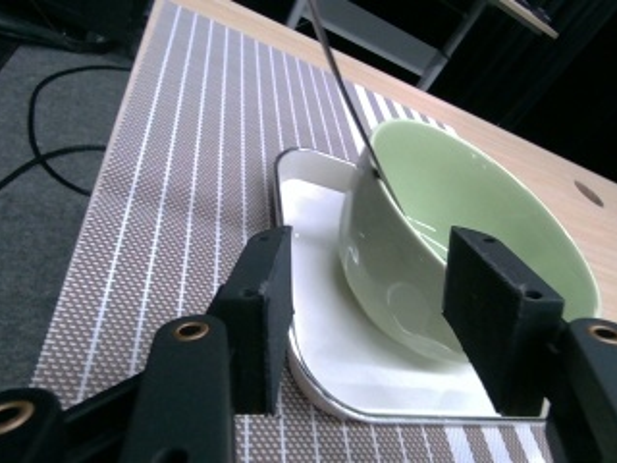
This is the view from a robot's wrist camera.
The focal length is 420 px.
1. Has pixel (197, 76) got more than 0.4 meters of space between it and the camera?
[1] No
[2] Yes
1
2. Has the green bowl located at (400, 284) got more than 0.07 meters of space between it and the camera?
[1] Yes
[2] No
1
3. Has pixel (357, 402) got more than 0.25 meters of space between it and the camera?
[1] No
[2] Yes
1
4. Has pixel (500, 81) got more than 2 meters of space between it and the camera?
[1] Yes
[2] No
1
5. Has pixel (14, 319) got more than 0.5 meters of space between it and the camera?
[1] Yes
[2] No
1
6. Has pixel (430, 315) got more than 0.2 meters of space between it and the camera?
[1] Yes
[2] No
2
